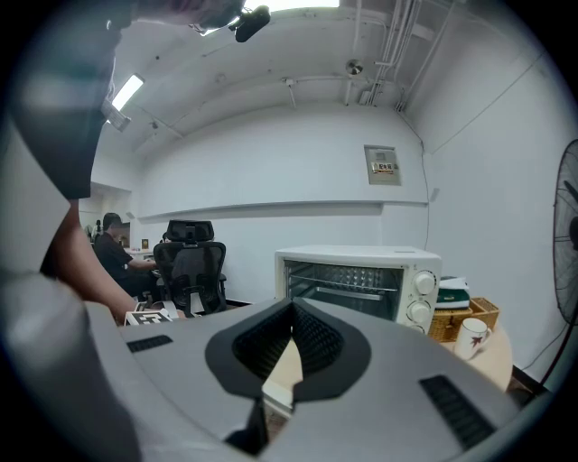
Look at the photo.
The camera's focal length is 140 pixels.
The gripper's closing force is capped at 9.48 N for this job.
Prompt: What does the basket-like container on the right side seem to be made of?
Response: Woven wicker or rattan

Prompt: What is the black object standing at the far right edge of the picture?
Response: It is a fan with a round wire guard.

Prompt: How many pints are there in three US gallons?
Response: There are 24 US pints in three US gallons.

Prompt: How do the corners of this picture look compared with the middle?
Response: The corners fade to black, as is typical of a fisheye lens, while the middle is bright.

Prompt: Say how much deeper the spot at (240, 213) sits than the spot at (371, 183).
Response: 0.34 meters farther.

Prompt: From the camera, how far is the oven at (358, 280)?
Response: Close to 0.52 meters.

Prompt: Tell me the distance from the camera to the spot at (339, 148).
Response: Somewhere near 1.56 meters.

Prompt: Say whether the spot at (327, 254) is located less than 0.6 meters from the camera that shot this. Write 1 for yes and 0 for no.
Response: 1

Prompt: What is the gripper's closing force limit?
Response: 9.48 N

